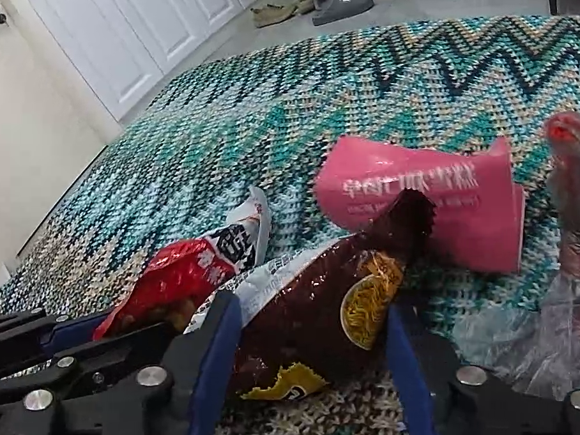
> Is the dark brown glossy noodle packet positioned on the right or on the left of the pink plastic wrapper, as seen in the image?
left
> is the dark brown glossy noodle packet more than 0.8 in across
yes
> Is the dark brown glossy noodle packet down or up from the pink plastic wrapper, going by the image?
down
